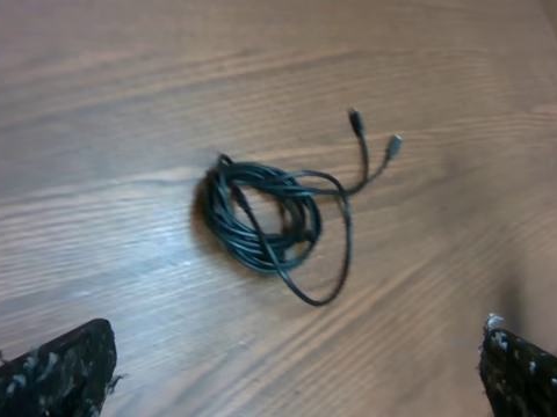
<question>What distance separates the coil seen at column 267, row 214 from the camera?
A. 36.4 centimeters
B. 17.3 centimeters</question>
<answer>A</answer>
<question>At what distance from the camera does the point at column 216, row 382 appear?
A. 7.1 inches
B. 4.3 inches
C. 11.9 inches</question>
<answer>C</answer>
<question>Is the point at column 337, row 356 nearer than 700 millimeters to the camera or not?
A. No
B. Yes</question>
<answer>B</answer>
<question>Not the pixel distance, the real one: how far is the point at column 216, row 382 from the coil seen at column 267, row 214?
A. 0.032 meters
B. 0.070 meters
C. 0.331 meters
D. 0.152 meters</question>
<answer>D</answer>
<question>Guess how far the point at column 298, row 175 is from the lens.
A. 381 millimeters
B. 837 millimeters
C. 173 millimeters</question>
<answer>A</answer>
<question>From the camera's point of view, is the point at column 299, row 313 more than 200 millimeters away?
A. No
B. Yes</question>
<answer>B</answer>
